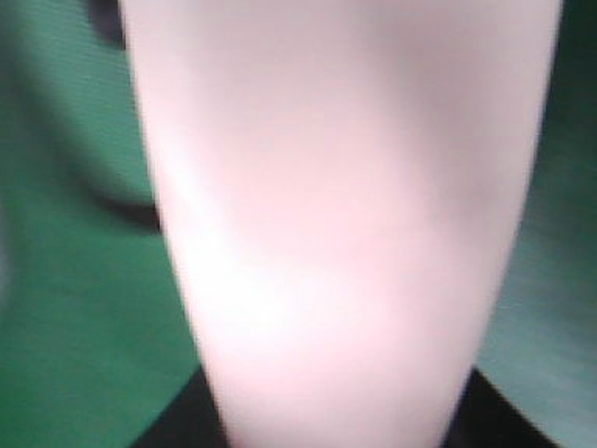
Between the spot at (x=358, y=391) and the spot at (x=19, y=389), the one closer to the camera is the spot at (x=358, y=391).
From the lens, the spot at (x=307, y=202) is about 8.3 centimetres away.
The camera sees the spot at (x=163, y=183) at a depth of 9.1 centimetres.
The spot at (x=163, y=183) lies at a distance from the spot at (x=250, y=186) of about 1.3 centimetres.
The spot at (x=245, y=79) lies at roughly 7.9 centimetres from the camera.
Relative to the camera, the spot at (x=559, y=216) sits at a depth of 14.1 centimetres.
